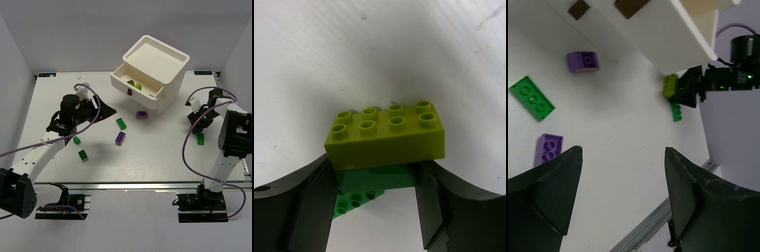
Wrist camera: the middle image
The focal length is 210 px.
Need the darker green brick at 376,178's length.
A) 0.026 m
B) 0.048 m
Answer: B)
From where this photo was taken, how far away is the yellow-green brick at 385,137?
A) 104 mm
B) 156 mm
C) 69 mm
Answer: A)
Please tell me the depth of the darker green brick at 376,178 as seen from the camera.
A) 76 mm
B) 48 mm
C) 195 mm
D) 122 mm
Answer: D)
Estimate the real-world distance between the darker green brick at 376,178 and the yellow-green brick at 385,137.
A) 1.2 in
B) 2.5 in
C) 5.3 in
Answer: A)
